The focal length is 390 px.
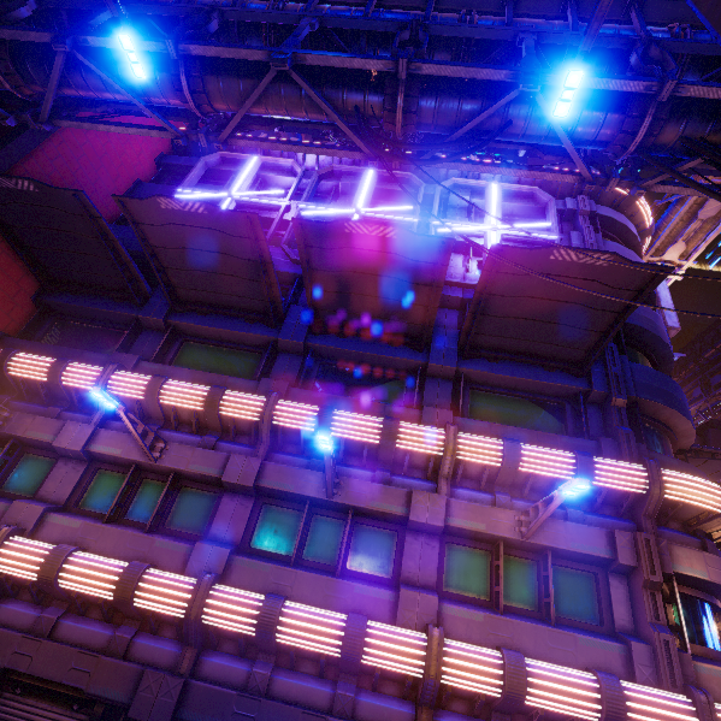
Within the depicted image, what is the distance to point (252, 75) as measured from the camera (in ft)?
28.2

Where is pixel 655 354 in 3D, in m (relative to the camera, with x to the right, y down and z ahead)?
(10.85, -0.23, 14.01)

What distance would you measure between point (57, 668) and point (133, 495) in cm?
373

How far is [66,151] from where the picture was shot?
14179mm

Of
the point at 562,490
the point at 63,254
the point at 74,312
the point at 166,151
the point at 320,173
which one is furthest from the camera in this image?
the point at 166,151

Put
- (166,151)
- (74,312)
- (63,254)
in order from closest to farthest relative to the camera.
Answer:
(63,254) → (74,312) → (166,151)

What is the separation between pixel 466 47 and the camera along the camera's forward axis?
30.8ft

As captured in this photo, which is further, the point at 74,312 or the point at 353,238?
the point at 74,312

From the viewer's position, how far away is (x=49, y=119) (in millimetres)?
10313

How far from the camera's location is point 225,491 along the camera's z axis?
35.0 feet

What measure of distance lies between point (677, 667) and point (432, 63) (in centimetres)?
1323

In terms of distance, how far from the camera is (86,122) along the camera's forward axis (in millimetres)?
10191

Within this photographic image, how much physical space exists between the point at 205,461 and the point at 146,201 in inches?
281

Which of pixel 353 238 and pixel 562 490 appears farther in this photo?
pixel 353 238

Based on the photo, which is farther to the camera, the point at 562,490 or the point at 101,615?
the point at 101,615

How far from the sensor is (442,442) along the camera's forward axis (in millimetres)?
10346

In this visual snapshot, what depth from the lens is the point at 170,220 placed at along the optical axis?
10.6 meters

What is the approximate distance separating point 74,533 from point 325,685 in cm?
704

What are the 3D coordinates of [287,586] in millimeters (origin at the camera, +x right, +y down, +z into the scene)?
(-1702, 5253, 9074)

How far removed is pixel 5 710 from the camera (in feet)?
27.7

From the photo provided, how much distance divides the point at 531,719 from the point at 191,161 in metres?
23.3

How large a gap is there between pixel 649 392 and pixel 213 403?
1306 centimetres

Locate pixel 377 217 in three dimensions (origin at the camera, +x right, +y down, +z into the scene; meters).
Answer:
(0.69, -5.83, 15.55)
